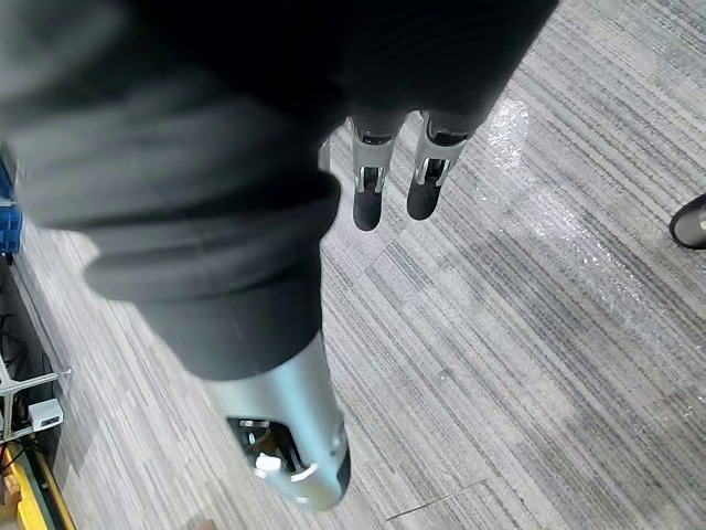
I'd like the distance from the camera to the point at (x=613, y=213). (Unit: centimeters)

46.5 centimeters.

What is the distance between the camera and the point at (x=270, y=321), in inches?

2.6 inches.

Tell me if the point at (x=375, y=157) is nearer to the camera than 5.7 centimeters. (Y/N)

N.

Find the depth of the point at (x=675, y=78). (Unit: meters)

0.417 meters.

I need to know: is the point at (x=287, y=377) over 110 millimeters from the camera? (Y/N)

N.

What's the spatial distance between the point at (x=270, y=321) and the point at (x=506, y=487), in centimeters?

66.7 centimeters.

